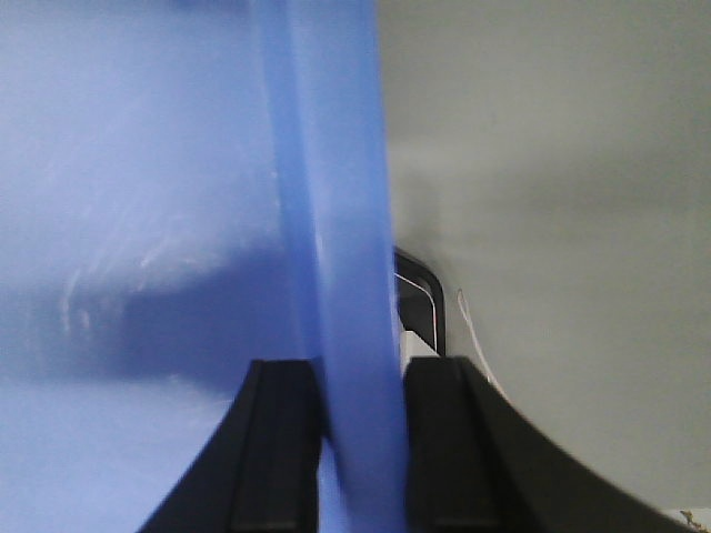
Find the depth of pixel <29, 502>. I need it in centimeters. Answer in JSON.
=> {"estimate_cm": 14.9}
